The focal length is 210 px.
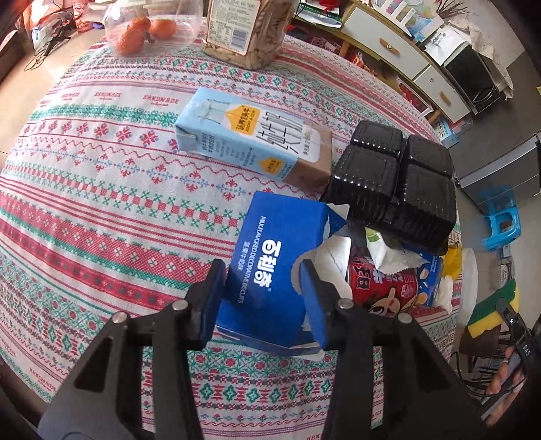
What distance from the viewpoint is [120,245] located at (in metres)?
0.125

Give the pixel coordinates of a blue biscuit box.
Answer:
(270, 257)

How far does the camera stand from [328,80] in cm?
24.5

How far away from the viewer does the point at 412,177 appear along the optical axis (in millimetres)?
118

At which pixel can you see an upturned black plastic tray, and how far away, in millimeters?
(392, 179), 122 millimeters

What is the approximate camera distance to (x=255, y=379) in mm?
120

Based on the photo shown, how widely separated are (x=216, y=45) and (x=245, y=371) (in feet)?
1.065

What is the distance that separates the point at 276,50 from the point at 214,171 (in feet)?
0.636

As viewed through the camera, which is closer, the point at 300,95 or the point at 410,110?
the point at 300,95

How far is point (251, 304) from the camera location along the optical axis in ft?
0.360

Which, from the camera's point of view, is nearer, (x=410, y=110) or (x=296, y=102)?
(x=296, y=102)

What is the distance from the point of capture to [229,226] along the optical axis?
151mm

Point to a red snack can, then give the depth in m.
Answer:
(382, 284), 0.122 m

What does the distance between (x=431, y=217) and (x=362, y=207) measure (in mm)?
52

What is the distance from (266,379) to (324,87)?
0.327 meters

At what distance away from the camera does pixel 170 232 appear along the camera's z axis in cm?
13.9

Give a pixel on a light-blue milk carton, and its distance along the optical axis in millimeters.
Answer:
[250, 135], 134 millimeters

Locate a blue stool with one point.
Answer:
(500,220)

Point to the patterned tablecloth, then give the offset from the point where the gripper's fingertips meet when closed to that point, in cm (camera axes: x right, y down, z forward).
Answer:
[101,202], offset (-12.6, -4.3, -0.3)

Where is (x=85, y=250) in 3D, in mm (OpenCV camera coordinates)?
(-135, 29, 115)

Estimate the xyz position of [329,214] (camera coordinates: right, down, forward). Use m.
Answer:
(0.041, 0.001, 0.121)

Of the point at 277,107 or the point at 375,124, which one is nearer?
the point at 375,124

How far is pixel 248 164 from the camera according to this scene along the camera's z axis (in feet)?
0.501
